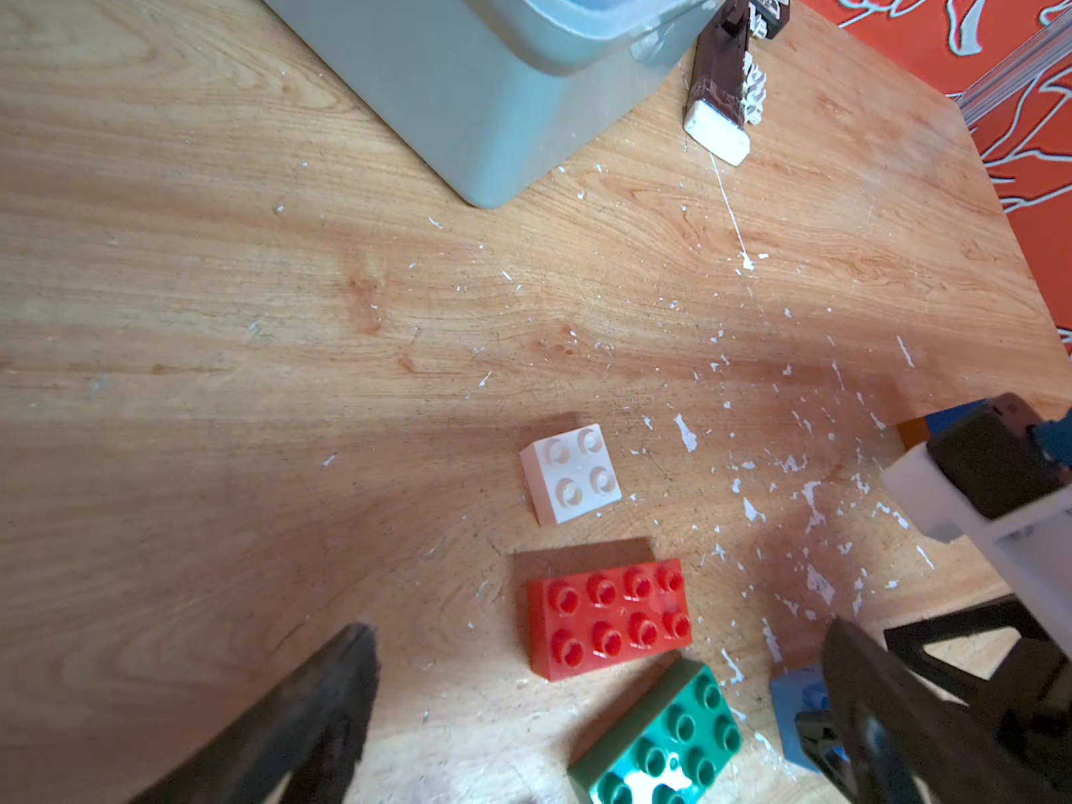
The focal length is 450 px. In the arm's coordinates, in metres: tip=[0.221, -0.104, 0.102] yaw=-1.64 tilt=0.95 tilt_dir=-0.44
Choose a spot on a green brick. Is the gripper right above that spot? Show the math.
Green brick: pixel (664, 752)
Where the gripper would land: (485, 618)
Offset right in the image ~ 0.063 m
Offset up in the image ~ -0.041 m
Image right, in the arm's axes = (cos(yaw), sin(yaw)) = (cos(-1.64), sin(-1.64)) = (-0.069, -0.998)
Image up, in the arm's axes = (-sin(yaw), cos(yaw)) = (0.998, -0.069)
Move = offset right * image right + offset up * image up = 0.063 * (-0.069, -0.998) + (-0.041) * (0.998, -0.069) = (-0.045, -0.060) m
Goal = tip + move = (0.221, -0.104) + (-0.045, -0.060) = (0.176, -0.164) m
Distance to move = sqrt((-0.045)**2 + (-0.060)**2) = 0.075 m
Lined up (within 0.02 m)? 0.075 >= 0.02, so no
